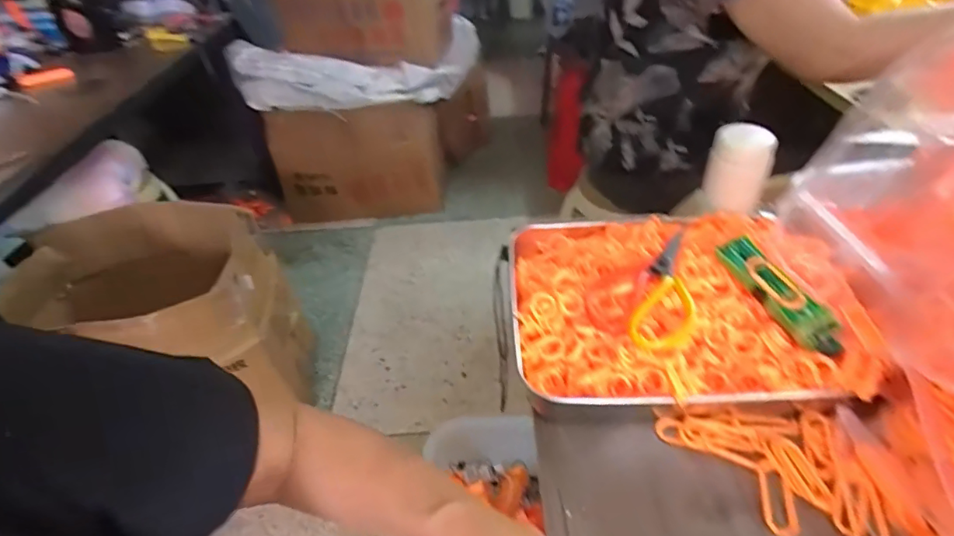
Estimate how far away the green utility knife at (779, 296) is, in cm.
44.5
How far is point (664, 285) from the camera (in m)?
0.462
